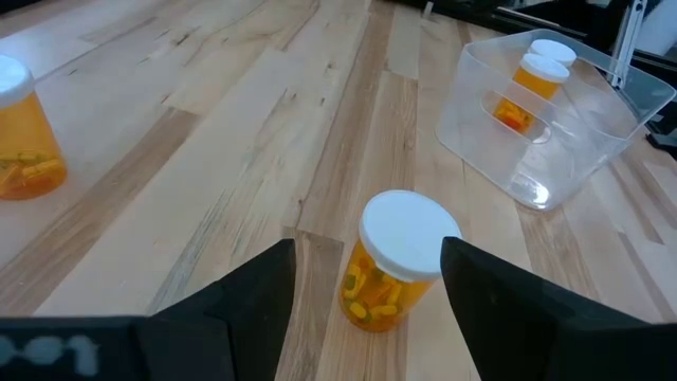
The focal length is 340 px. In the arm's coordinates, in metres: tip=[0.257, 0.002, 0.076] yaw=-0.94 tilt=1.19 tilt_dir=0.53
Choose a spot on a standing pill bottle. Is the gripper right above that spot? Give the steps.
Standing pill bottle: at (394, 266)
Where the gripper would land: (319, 365)
Error right in the picture ≈ 0.018 m
Error up in the picture ≈ 0.016 m
Picture right, in the arm's axes = (cos(yaw), sin(yaw)) = (cos(-0.94), sin(-0.94)) = (0.590, -0.808)
Picture up, in the arm's axes = (-sin(yaw), cos(yaw)) = (0.808, 0.590)
Move = error right * picture right + error up * picture up = 0.018 * (0.590, -0.808) + 0.016 * (0.808, 0.590) = (0.024, -0.005) m
New position = tip + move = (0.257, 0.002) + (0.024, -0.005) = (0.281, -0.003) m
Distance to move = sqrt(0.024^2 + (-0.005)^2) = 0.025 m
Lined up (within 0.02 m)? 0.025 >= 0.02, so no
